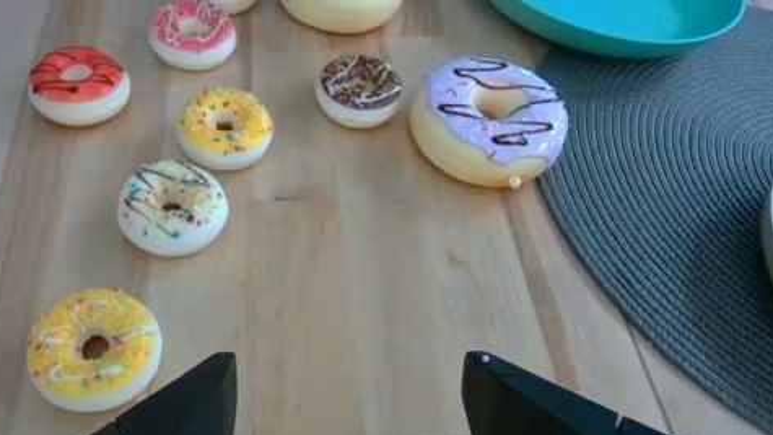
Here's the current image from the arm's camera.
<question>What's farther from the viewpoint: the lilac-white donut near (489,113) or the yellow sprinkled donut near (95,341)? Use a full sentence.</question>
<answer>Of the lilac-white donut near (489,113) and the yellow sprinkled donut near (95,341), the more remote from the camera is the lilac-white donut.</answer>
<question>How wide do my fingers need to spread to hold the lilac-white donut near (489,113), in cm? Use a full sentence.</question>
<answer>From the image, the width of the lilac-white donut near (489,113) is estimated at 7.8 cm.</answer>
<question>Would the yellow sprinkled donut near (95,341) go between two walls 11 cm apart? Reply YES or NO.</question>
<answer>YES</answer>
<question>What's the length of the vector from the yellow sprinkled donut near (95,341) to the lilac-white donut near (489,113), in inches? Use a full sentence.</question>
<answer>The real-world distance between the yellow sprinkled donut near (95,341) and the lilac-white donut near (489,113) is approximately 9.1 in.</answer>
